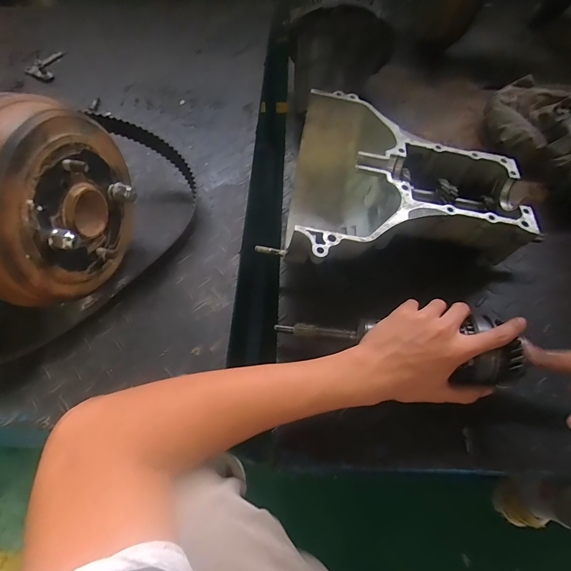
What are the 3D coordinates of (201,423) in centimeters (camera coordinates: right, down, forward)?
(-6.9, 11.4, 28.1)

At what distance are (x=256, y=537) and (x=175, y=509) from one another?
0.312ft

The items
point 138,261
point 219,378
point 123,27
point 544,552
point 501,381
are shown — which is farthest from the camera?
point 123,27

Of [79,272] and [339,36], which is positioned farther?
[339,36]

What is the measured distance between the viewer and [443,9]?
25.35 inches

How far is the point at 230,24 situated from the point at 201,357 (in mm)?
844

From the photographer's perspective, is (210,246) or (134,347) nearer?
(134,347)

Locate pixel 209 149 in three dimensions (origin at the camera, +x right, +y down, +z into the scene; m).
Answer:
(-0.140, -0.251, 0.630)

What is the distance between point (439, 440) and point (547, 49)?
2.682ft

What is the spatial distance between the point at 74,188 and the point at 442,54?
2.445 feet

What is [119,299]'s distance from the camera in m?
0.483

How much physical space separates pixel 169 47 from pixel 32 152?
0.658 meters

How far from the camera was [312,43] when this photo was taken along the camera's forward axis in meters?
0.574

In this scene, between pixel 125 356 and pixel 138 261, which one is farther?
pixel 138 261

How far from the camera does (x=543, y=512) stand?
609 millimetres

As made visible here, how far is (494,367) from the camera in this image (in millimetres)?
374

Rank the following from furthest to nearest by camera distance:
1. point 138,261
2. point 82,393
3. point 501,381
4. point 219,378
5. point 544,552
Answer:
1. point 544,552
2. point 138,261
3. point 82,393
4. point 501,381
5. point 219,378

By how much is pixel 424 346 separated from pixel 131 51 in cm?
92.4

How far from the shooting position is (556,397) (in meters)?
0.395

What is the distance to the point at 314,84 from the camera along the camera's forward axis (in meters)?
0.598

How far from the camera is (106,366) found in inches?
17.01

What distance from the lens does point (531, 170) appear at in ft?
1.831

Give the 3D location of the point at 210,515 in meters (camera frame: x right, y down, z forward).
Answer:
(-0.058, 0.177, 0.263)
